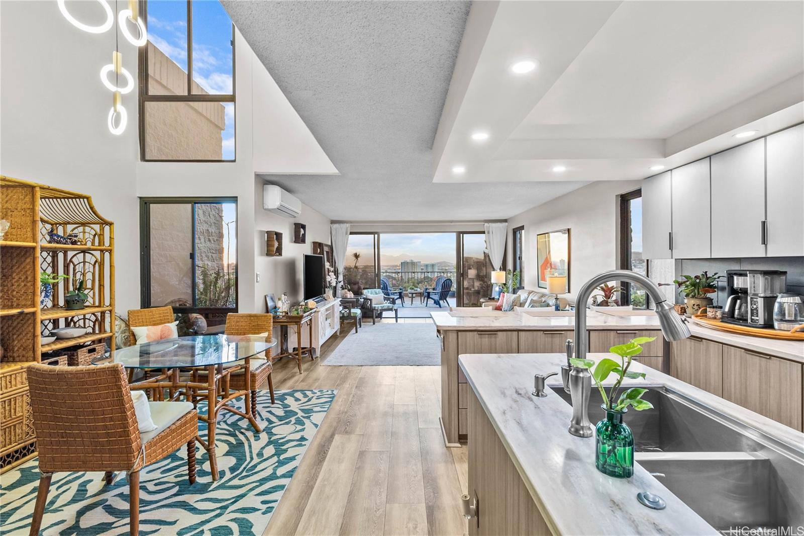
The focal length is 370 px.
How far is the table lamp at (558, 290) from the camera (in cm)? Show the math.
Endpoints: (556, 274), (558, 309)
Physical size: about 37.9 cm
Size in pixels = sqrt((558 - 556)^2 + (309 - 274)^2) = 35 px
Depth = focal length * physical size / size in pixels = 370 * 37.9 / 35 = 400.7 cm
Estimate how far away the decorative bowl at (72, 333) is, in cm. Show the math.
Endpoints: (52, 334), (89, 331)
Physical size: about 30.4 cm
Size in pixels = sqrt((89 - 52)^2 + (334 - 331)^2) = 37 px
Depth = focal length * physical size / size in pixels = 370 * 30.4 / 37 = 304.0 cm
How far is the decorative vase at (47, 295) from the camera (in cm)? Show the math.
Endpoints: (46, 283), (46, 307)
Physical size: about 18.9 cm
Size in pixels = 307 - 283 = 24 px
Depth = focal length * physical size / size in pixels = 370 * 18.9 / 24 = 291.4 cm
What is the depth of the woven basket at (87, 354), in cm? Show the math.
Endpoints: (63, 353), (105, 347)
Physical size: about 35.1 cm
Size in pixels = sqrt((105 - 63)^2 + (353 - 347)^2) = 42 px
Depth = focal length * physical size / size in pixels = 370 * 35.1 / 42 = 309.2 cm
